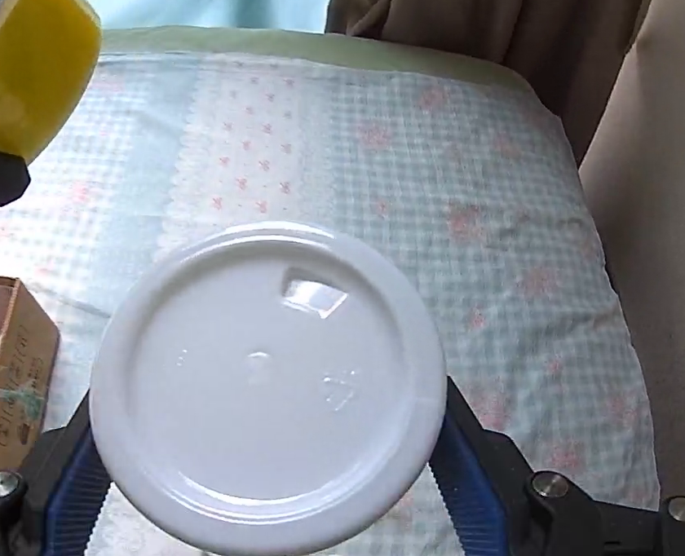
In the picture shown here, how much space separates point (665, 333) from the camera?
1.983 feet

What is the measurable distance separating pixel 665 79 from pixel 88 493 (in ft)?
2.669

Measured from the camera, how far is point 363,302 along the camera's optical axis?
95mm

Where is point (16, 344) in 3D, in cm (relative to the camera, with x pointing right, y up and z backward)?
(-25.4, -5.6, -33.2)

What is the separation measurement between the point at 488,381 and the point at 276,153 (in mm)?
340

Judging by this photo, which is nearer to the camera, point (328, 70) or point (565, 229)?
point (565, 229)

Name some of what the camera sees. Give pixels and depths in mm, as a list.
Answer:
- box (18, 350): 335 mm
- white-lidded round jar (267, 391): 88 mm
- checked blanket (475, 187): 570 mm

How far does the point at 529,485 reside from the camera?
0.258 ft

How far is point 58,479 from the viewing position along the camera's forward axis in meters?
0.072

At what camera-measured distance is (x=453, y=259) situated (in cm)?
51.4

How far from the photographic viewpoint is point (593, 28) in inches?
25.53

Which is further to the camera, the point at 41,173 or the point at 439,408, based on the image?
the point at 41,173

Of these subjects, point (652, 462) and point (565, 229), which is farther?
point (565, 229)

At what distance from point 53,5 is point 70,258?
15.63 inches

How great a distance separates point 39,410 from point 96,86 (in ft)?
1.493

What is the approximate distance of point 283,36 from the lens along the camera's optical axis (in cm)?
69.4

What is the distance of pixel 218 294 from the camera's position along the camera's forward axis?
9.4 centimetres

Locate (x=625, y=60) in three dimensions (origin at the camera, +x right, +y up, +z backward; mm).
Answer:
(486, 346, -679)
